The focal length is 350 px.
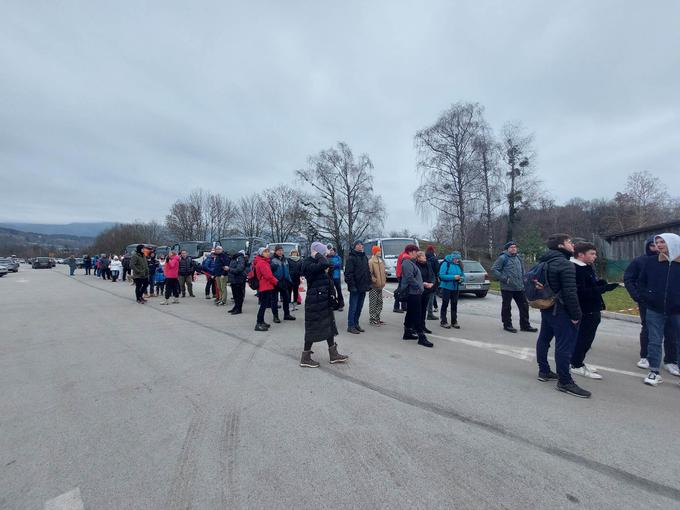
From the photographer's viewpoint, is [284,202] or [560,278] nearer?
[560,278]

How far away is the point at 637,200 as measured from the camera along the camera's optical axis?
36.7m

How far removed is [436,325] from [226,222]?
187 feet

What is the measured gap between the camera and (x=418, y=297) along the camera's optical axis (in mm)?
6246

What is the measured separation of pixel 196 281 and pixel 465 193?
20.7 metres

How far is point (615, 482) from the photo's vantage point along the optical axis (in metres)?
2.49

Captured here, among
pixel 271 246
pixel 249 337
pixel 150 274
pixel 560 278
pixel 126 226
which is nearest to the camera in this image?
pixel 560 278

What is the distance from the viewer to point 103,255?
2552 cm

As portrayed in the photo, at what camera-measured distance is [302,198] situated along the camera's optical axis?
4188 centimetres

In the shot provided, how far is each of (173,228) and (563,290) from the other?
202 feet

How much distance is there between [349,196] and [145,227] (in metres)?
46.6

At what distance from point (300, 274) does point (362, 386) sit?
6.49 feet

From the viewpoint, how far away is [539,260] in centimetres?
456

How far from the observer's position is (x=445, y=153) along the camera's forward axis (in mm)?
27938

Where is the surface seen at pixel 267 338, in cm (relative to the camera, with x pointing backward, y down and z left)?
(-675, 161, 140)

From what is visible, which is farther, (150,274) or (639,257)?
(150,274)

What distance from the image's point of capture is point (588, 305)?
4.46 metres

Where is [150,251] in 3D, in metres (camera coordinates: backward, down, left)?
(-13.31, -0.13, 7.22)

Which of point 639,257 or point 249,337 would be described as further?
point 249,337

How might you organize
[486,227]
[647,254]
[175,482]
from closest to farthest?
[175,482]
[647,254]
[486,227]

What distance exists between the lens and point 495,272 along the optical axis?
23.6ft

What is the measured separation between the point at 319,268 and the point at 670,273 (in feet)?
14.8

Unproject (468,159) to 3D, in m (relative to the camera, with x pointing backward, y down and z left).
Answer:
(-27.45, -7.50, -10.09)
